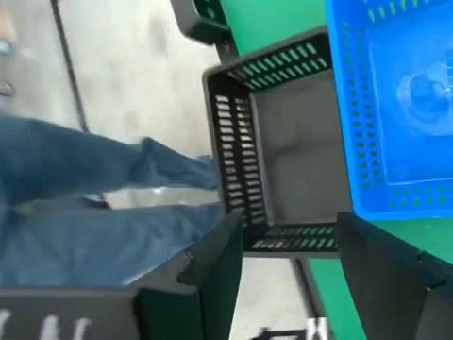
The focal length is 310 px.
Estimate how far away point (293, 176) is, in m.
0.290
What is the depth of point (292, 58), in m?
0.247
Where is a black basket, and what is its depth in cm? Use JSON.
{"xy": [270, 90], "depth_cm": 29.4}
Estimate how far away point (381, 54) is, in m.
0.240
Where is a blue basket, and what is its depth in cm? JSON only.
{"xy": [448, 64], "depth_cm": 21.8}
